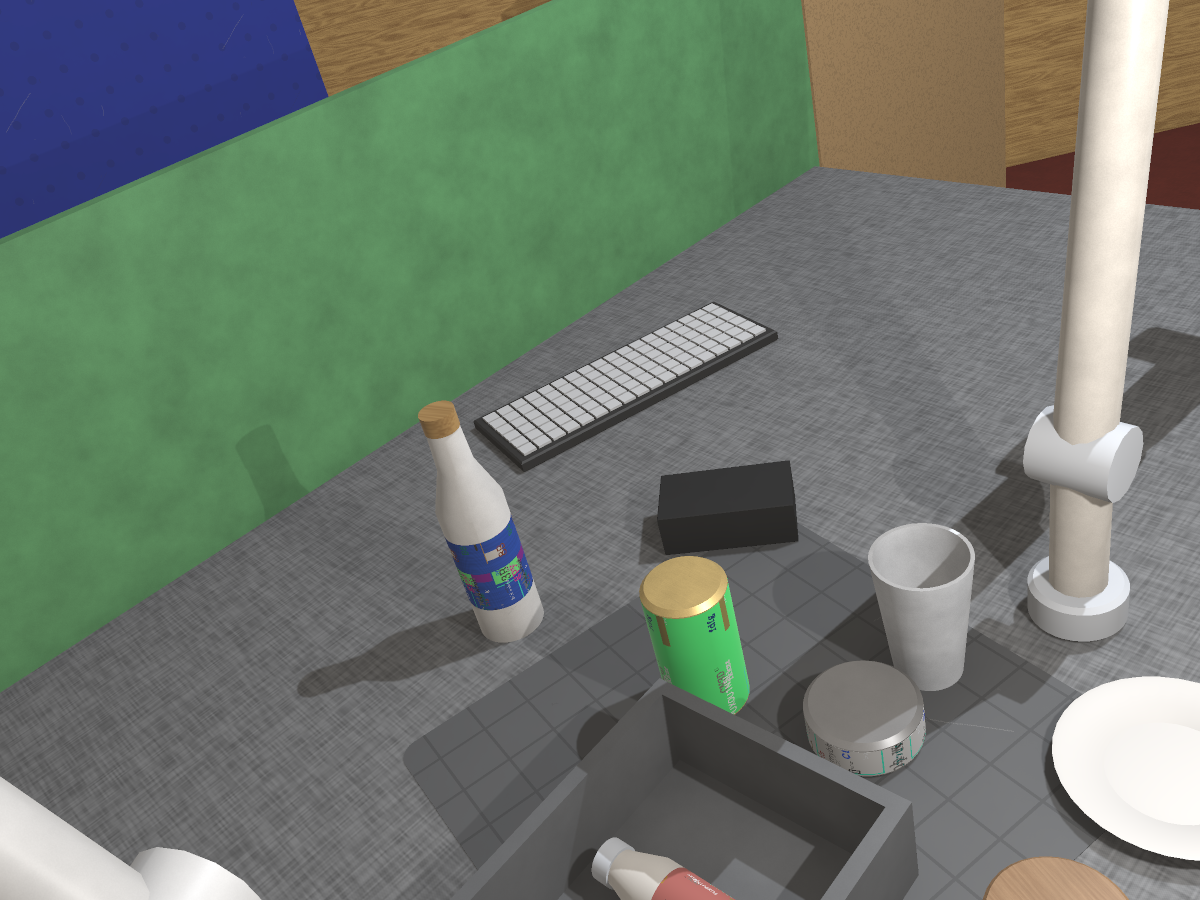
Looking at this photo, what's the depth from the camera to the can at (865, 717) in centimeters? 74.9 cm
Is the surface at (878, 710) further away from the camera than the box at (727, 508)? No
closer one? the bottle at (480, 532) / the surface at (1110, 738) The surface at (1110, 738)
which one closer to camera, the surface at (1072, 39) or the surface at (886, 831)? The surface at (886, 831)
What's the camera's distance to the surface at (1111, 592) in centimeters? 79.3 cm
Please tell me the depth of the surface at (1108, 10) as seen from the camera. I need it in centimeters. 59.3 cm
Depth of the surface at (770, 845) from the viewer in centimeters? 71.9 cm
